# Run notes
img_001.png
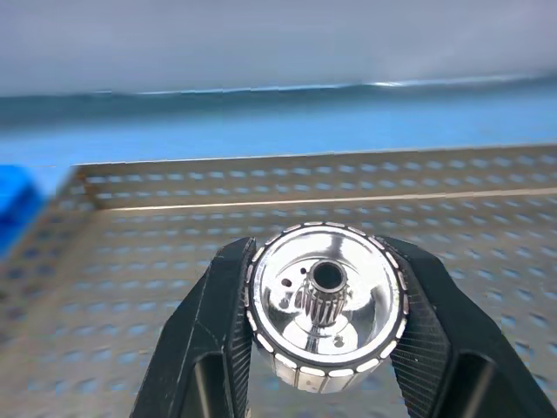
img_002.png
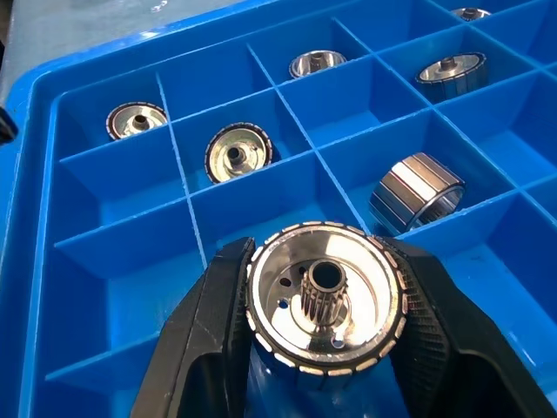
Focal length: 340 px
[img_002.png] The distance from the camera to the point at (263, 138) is 162 mm.
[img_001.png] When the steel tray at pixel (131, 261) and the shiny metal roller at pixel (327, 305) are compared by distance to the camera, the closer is the shiny metal roller.
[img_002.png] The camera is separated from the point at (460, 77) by 158 mm.
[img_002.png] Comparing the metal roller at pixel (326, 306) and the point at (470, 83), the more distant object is the point at (470, 83).
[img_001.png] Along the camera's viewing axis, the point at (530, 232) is 270 mm out.
